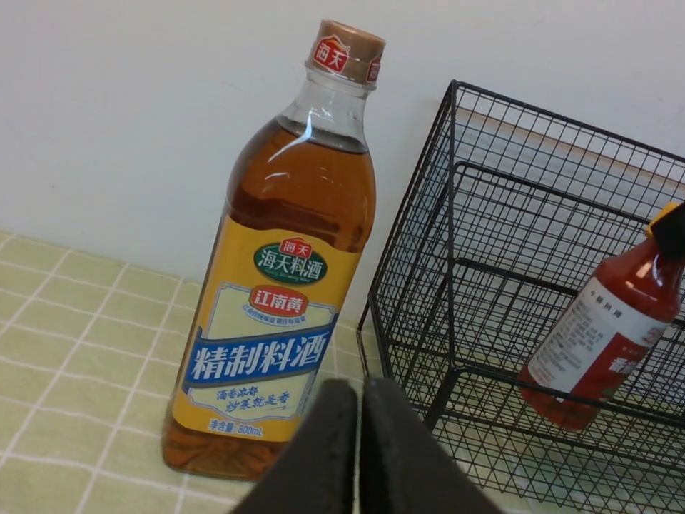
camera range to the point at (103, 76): 0.511 m
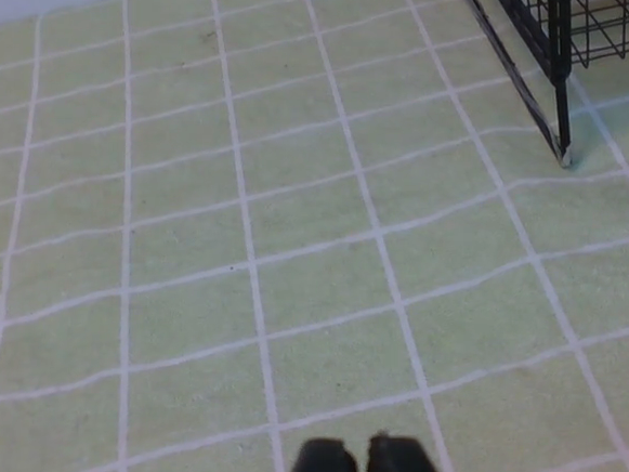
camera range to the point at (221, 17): 0.515 m
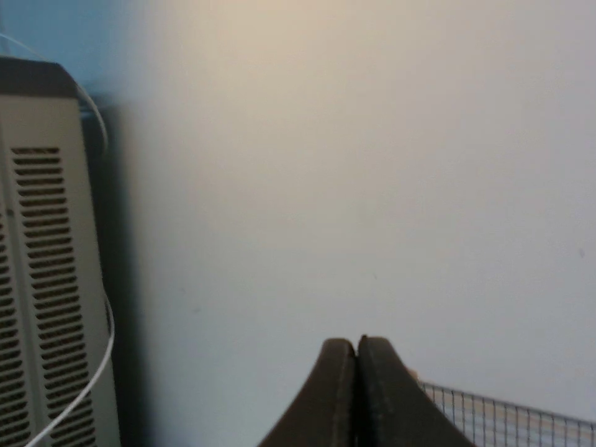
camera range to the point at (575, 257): 0.551 m
